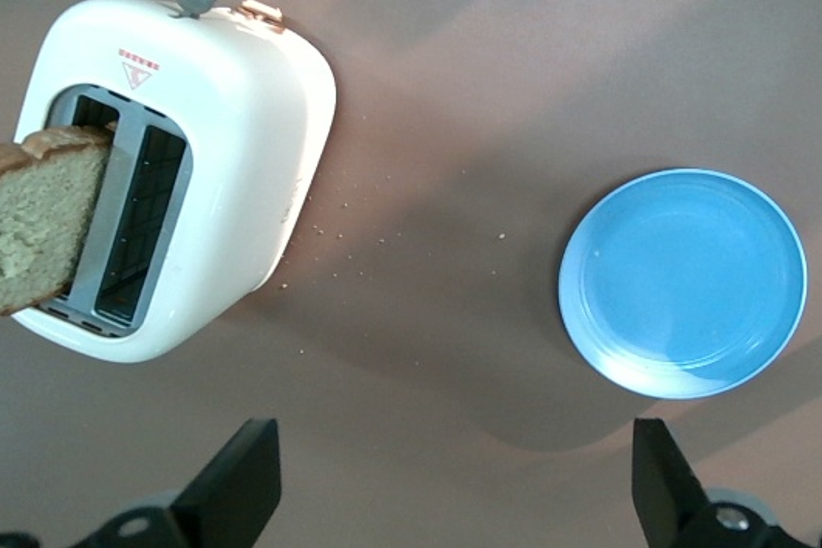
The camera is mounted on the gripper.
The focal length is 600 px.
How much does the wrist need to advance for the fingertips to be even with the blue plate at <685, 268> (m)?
approx. 0.34 m
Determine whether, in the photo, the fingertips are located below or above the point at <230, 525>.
above
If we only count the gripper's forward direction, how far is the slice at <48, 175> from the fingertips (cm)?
approx. 16 cm
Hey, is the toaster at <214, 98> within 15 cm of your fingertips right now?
no
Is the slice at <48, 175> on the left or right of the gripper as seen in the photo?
left
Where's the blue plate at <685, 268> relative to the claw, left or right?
right
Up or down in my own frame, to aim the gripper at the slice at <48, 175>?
up
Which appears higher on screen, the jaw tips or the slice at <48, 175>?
the slice at <48, 175>
